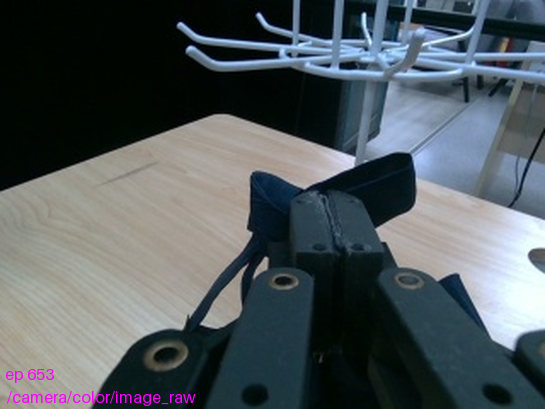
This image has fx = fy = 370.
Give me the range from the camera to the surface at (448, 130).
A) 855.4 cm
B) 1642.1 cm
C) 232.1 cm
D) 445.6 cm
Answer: C
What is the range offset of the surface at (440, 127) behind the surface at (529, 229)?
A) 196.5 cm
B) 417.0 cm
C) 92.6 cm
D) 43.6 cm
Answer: A
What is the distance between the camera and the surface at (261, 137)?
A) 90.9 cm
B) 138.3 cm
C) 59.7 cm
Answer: C
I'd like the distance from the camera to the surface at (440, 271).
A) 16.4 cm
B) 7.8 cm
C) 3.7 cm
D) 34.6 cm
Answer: D
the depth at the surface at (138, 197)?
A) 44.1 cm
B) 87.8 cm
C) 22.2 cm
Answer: A
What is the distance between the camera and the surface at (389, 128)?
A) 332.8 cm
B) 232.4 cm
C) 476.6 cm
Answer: B
